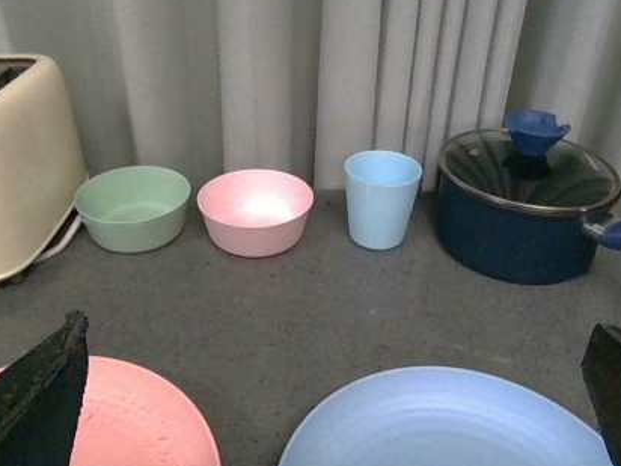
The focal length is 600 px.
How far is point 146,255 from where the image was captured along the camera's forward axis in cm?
58.3

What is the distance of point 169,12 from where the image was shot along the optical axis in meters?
0.61

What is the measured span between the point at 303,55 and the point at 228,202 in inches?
7.15

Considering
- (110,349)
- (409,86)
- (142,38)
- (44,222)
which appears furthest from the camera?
(409,86)

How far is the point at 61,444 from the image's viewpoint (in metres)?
0.09

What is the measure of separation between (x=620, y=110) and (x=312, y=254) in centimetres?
40.3

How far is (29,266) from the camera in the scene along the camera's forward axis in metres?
0.56

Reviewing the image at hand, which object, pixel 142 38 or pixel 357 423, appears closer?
pixel 357 423

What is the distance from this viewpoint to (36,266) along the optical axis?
56.2 centimetres

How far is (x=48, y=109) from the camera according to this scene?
1.871ft

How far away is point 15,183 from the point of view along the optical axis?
20.15 inches

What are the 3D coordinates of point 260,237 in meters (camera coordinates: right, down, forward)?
(-0.048, 0.004, 0.568)

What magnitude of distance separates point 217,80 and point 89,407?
1.275 feet

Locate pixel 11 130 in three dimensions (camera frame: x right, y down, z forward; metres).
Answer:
(-0.259, -0.089, 0.502)

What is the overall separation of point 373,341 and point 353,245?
135 mm

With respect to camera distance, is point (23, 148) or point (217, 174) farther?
point (217, 174)

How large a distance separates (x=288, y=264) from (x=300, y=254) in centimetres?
2.1

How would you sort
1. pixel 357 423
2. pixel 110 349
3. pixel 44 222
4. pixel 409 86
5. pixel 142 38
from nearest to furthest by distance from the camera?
pixel 357 423 → pixel 110 349 → pixel 44 222 → pixel 142 38 → pixel 409 86

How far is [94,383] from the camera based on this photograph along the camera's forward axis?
41.1cm

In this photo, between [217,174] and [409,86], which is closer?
[409,86]

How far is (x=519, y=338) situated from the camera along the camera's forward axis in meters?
0.51

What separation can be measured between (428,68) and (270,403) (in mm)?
384

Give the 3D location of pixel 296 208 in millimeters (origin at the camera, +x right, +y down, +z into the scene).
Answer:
(-15, -26, 627)
